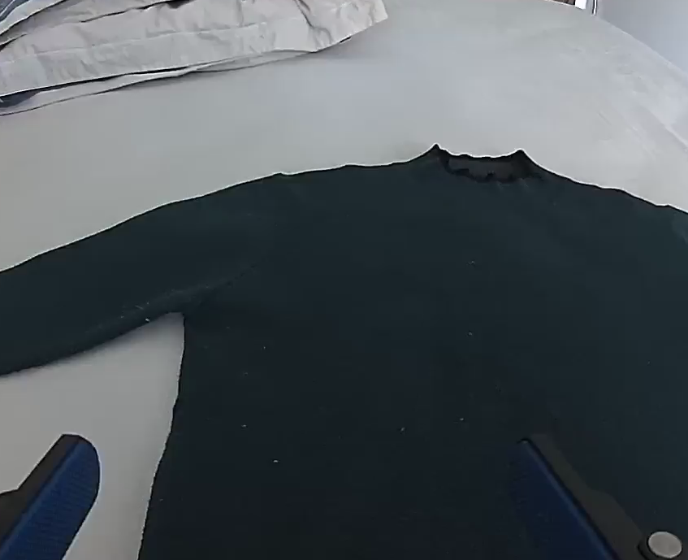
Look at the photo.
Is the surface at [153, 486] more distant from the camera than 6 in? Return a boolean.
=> True
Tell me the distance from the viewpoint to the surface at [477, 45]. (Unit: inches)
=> About 34.9 in
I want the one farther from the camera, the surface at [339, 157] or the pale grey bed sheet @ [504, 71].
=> The pale grey bed sheet @ [504, 71]
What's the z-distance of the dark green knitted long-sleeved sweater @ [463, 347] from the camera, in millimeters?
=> About 333 mm
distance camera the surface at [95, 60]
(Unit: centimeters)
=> About 68.0 cm
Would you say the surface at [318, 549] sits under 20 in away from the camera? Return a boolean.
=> True
